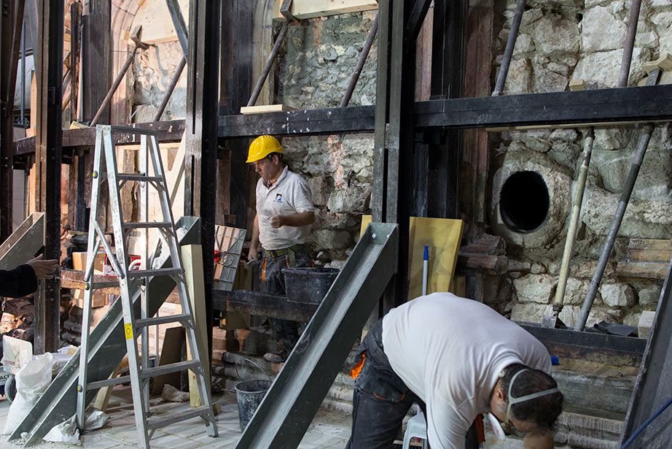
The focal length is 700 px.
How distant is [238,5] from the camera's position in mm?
7411

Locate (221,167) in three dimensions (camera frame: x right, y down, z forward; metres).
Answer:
(-1.18, -0.58, 7.31)

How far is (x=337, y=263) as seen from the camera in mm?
7006

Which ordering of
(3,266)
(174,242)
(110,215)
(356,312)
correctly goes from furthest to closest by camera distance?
(110,215) → (3,266) → (174,242) → (356,312)

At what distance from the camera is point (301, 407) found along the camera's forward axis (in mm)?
3951

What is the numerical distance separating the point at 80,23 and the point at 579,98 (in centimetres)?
746

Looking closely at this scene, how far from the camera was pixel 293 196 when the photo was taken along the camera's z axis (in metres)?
6.15

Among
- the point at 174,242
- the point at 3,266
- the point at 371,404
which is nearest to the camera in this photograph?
the point at 371,404

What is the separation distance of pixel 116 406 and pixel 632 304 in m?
4.23

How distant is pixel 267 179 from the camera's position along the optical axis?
625 centimetres

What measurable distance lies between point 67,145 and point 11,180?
1.26 m

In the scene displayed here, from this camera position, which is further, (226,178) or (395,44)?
(226,178)

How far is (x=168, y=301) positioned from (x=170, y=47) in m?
3.17

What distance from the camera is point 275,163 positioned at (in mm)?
6212

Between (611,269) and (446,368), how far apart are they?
3552 millimetres

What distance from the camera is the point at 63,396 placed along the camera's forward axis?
16.3ft

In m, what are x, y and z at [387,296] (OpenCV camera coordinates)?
(0.34, 0.48, 4.64)

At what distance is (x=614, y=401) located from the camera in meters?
4.59

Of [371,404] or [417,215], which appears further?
[417,215]

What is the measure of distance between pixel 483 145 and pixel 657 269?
180cm

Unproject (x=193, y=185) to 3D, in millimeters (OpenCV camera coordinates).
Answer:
(-1168, -318, 5812)

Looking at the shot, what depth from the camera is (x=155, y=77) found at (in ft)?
29.3

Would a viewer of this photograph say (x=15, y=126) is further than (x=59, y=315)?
Yes
